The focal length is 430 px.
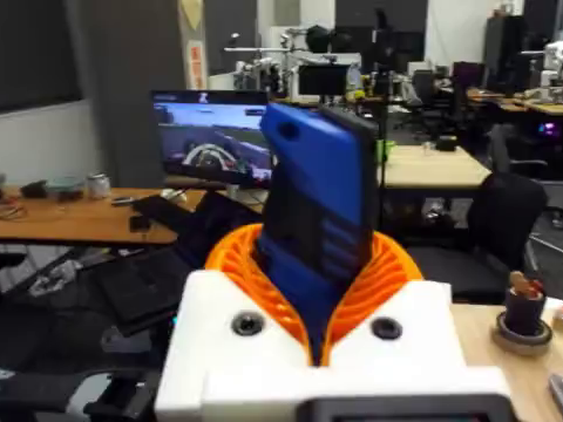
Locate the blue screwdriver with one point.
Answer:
(317, 211)

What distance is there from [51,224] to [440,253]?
70.07 inches

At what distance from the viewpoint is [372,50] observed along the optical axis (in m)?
6.24

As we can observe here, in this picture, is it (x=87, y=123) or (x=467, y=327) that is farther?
(x=87, y=123)

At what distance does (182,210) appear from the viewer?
1.79 metres

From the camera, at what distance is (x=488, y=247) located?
208.5 cm

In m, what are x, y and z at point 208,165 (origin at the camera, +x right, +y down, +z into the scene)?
(-0.289, -0.180, 1.715)

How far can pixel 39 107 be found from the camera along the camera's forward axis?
2.75 metres

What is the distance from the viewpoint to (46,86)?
281.3 centimetres

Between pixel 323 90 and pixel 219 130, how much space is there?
4145 mm

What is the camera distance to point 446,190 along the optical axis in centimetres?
223.2

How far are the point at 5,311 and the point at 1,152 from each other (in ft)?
3.65

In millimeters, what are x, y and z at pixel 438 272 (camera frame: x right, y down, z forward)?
(736, 290, 1987)

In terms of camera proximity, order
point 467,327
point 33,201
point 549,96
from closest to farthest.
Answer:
point 467,327 → point 33,201 → point 549,96

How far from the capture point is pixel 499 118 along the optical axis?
5301 mm

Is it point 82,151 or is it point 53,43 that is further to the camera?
point 82,151

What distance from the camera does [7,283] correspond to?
2557 millimetres

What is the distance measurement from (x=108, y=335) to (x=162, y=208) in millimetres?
830
